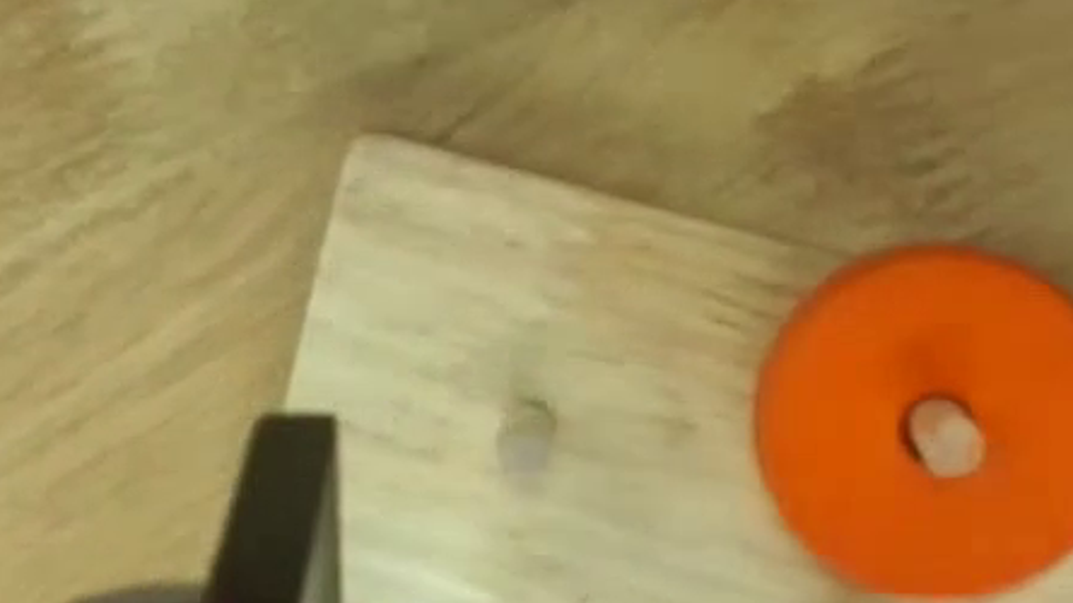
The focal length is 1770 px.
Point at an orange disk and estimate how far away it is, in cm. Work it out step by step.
Pixel: (936, 322)
Endpoints: (942, 247), (942, 596)
Apparent span = 596 − 247 = 349 px
Actual span ≈ 3.8 cm
Distance from the camera = focal length × actual span ÷ apparent span = 1770 × 3.8 ÷ 349 = 19.3 cm
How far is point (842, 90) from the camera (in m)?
0.197
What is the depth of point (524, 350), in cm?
20.4
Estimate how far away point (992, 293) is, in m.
0.190
